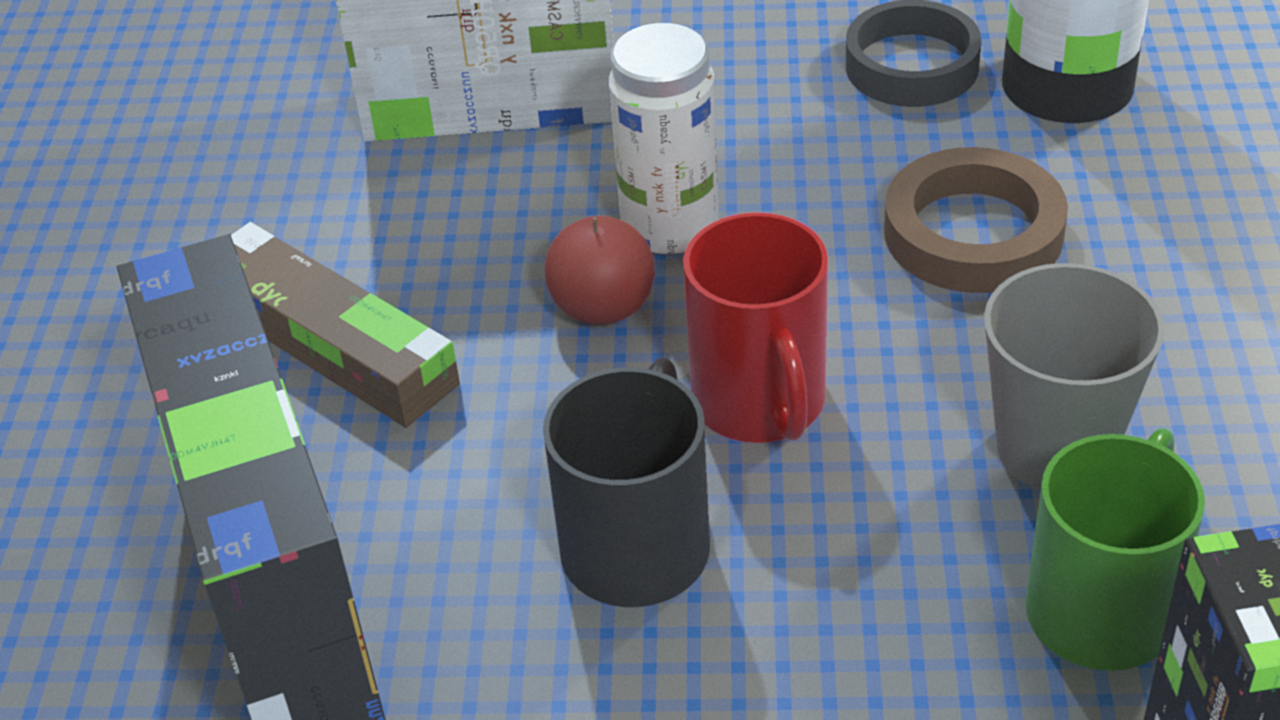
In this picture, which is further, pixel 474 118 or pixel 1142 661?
pixel 474 118

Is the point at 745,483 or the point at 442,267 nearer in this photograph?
the point at 745,483

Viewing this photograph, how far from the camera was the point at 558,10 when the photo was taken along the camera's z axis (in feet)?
3.928

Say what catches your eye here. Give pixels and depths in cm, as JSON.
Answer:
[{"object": "jar", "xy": [664, 134], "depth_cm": 109.0}]

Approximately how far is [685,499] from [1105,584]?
0.674ft

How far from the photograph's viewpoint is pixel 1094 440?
35.91 inches

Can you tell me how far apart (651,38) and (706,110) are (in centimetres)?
5.3

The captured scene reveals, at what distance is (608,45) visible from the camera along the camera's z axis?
1.218 meters

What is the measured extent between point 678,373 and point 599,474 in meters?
0.109

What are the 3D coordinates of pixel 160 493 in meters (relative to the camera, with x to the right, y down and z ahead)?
(-0.268, 0.075, 1.045)

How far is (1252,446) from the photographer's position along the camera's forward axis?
1.024 m

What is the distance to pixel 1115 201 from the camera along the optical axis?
1.175 m

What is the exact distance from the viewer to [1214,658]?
27.39 inches

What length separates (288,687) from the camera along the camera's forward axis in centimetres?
85.4

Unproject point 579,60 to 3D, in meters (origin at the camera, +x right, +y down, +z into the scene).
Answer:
(-0.040, -0.196, 1.225)

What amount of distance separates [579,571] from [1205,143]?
529 millimetres

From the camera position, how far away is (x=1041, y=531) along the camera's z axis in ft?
2.951

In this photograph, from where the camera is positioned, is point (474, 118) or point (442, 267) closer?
point (442, 267)
